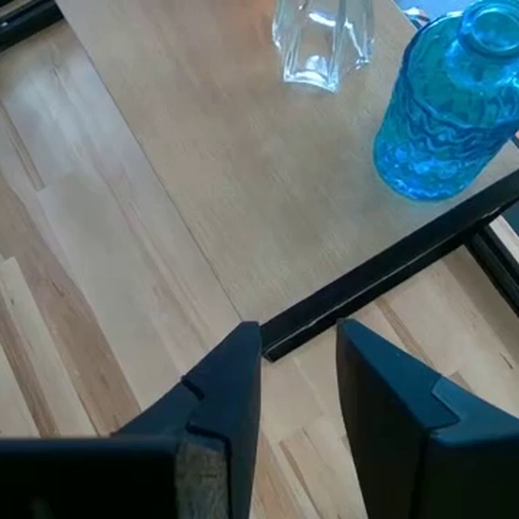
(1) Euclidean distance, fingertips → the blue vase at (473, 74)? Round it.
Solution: 6 in
